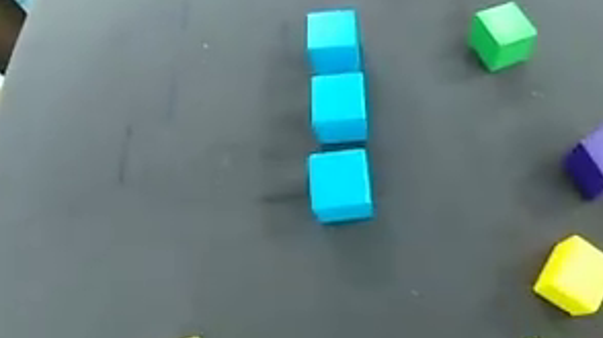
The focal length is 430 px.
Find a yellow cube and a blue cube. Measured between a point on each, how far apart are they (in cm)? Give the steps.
Yellow cube: pixel (575, 277), depth ≈ 19.8 cm
Blue cube: pixel (337, 175), depth ≈ 22.5 cm
Gap across the image ≈ 13.2 cm
Depth gap = 22.5 − 19.8 = 2.7 cm
Total distance = √(gap across the image² + depth gap²) = √(13.2² + 2.7²) = 13.5 cm
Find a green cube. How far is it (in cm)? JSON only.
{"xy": [501, 35], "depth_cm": 24.5}
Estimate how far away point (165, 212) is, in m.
0.258
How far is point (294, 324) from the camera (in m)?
0.231
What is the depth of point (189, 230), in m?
0.253
